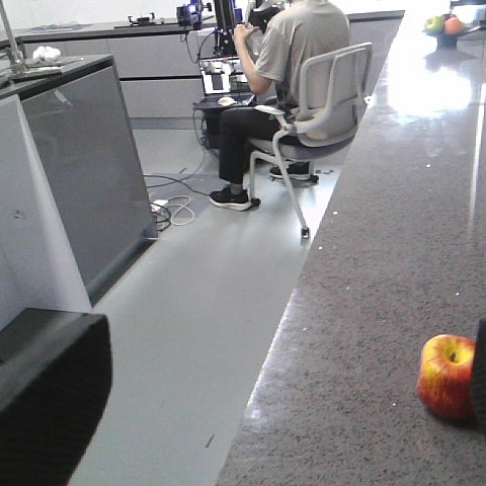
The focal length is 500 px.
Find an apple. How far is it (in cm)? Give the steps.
Pixel: (447, 353)
Edges: (445, 417), (446, 334)
Size in pixels = √((446 − 445)² + (417 − 334)²) = 83 px
Actual size ≈ 7.5 cm
Distance = focal length × actual size / size in pixels = 500 × 7.5 / 83 = 45.2 cm
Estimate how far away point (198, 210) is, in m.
2.911
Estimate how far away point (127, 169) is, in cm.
237.0
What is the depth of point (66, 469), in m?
0.102
